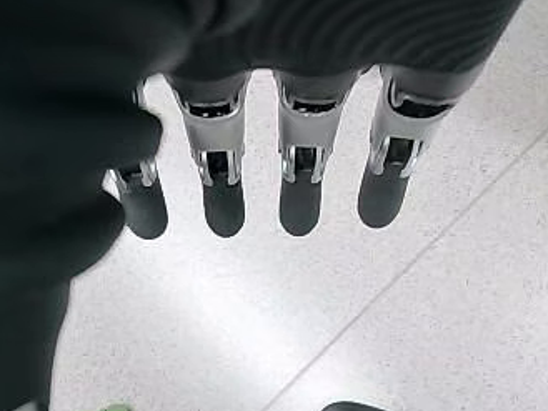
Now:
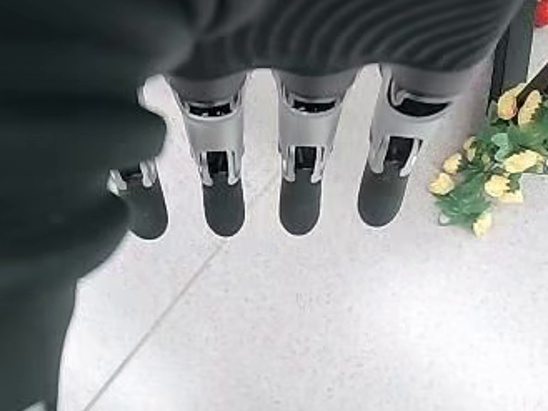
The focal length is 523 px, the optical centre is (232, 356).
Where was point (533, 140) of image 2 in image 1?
out of view
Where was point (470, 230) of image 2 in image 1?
out of view
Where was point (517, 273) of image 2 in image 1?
out of view
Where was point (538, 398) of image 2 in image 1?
out of view
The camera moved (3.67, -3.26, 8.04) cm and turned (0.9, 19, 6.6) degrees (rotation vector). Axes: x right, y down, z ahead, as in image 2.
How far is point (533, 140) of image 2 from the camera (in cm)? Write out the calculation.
In image 1: out of view, so can't triangulate
Depth ≈ 55.9 cm
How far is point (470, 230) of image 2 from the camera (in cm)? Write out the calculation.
In image 1: out of view, so can't triangulate
Depth ≈ 66.3 cm
